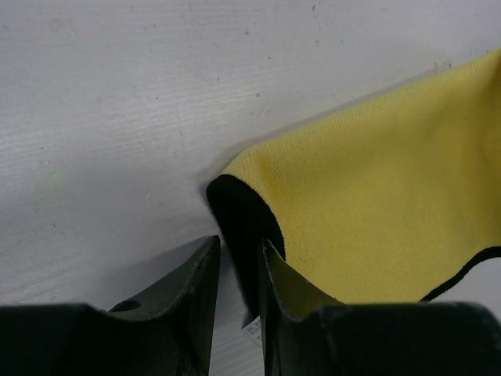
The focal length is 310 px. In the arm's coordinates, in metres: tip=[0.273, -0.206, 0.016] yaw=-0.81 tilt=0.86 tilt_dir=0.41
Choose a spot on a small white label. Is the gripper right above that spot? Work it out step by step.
Small white label: at (253, 329)
Spot straight below the gripper: (238, 240)
Error right in the image ≈ 0.013 m
Error up in the image ≈ -0.052 m
Image right, in the arm's axes = (cos(yaw), sin(yaw)) = (cos(-0.81), sin(-0.81)) = (0.689, -0.724)
Image up, in the arm's axes = (-sin(yaw), cos(yaw)) = (0.724, 0.689)
Move = error right * image right + error up * image up = 0.013 * (0.689, -0.724) + (-0.052) * (0.724, 0.689) = (-0.029, -0.045) m
Target = tip + move = (0.273, -0.206) + (-0.029, -0.045) = (0.244, -0.251) m
Length of the move = sqrt((-0.029)^2 + (-0.045)^2) = 0.054 m
Lined up (within 0.02 m)? 0.054 >= 0.02, so no
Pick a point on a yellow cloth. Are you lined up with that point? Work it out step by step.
Yellow cloth: at (381, 192)
Spot straight below the gripper: (238, 240)
Error right in the image ≈ 0.095 m
Error up in the image ≈ 0.021 m
Image right, in the arm's axes = (cos(yaw), sin(yaw)) = (cos(-0.81), sin(-0.81)) = (0.689, -0.724)
Image up, in the arm's axes = (-sin(yaw), cos(yaw)) = (0.724, 0.689)
Move = error right * image right + error up * image up = 0.095 * (0.689, -0.724) + 0.021 * (0.724, 0.689) = (0.081, -0.054) m
Target = tip + move = (0.273, -0.206) + (0.081, -0.054) = (0.354, -0.260) m
Length of the move = sqrt(0.081^2 + (-0.054)^2) = 0.097 m
Lined up (within 0.02 m)? 0.097 >= 0.02, so no
